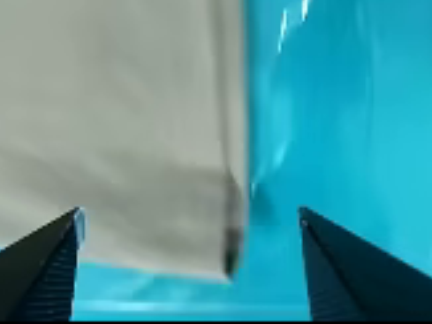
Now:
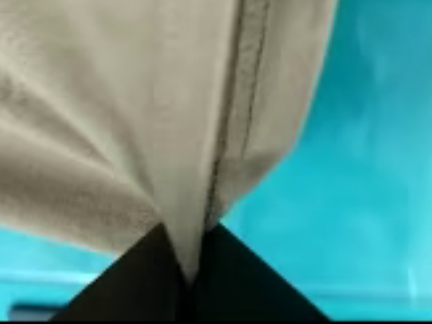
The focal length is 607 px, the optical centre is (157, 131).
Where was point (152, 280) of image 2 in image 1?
on the gripper
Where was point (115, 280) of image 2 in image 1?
on the gripper
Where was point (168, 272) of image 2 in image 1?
on the gripper
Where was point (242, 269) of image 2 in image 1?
on the gripper
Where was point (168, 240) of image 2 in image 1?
on the gripper
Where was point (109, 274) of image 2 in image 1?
on the gripper
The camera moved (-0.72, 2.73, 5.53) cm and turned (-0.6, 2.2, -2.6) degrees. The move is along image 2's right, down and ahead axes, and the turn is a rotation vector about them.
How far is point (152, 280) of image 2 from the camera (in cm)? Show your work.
Match in image 1: it moves with the camera, so can't triangulate
Depth: about 12.0 cm
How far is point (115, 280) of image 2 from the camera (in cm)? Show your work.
Match in image 1: it moves with the camera, so can't triangulate
Depth: about 12.0 cm
